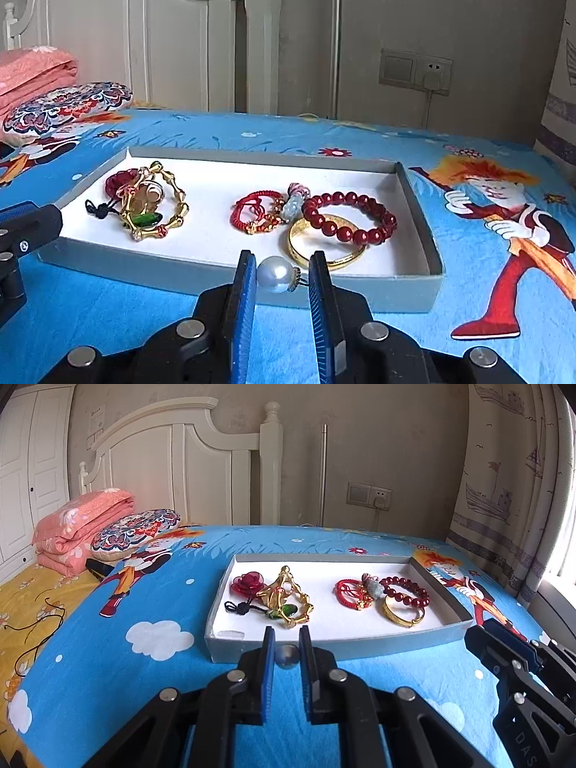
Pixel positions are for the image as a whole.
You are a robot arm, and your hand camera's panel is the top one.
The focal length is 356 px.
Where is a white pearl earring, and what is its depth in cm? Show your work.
Pixel: (275, 274)
Edge pixels: (279, 255), (279, 292)
Apparent size = 292 - 255 = 37 px
Real size: about 1.3 cm
Depth = focal length * real size / apparent size = 356 * 1.3 / 37 = 12.5 cm
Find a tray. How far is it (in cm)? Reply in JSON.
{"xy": [220, 273], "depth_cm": 20.1}
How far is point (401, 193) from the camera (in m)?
0.309
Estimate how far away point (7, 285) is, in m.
0.087
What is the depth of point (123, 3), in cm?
97.8
